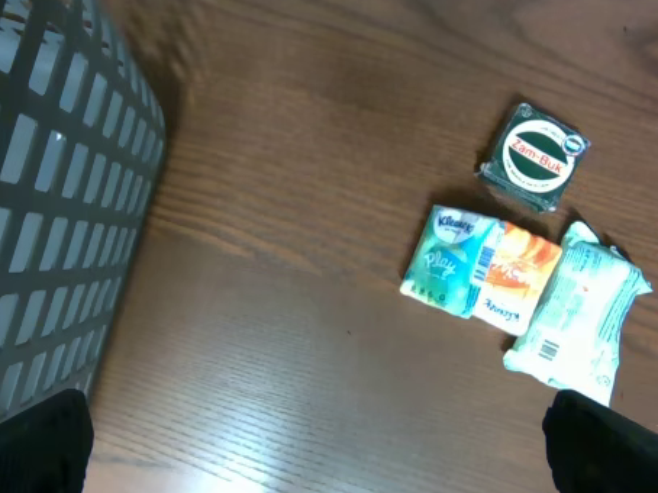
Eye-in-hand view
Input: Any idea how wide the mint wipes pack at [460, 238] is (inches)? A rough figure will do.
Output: 2
